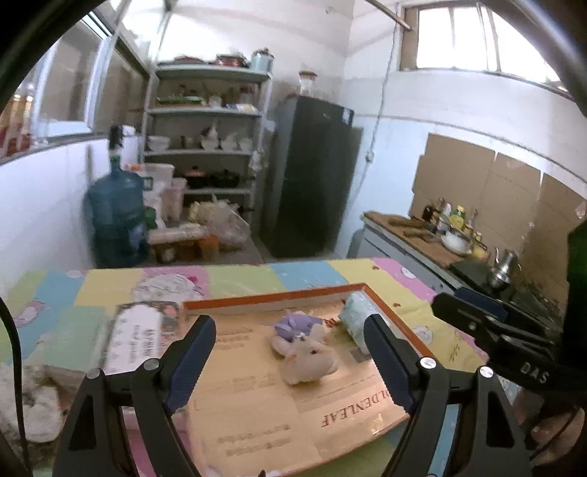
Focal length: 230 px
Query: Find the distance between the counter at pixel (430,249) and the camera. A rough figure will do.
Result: roughly 89 cm
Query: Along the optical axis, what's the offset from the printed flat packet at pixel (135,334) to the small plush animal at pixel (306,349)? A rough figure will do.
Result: roughly 5 cm
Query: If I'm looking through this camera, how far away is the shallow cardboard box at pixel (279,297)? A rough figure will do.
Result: roughly 32 cm
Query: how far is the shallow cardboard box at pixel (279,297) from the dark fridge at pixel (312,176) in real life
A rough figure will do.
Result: roughly 172 cm
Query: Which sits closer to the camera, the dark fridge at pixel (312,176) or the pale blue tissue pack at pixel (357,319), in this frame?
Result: the pale blue tissue pack
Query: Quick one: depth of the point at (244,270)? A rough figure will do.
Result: roughly 42 cm
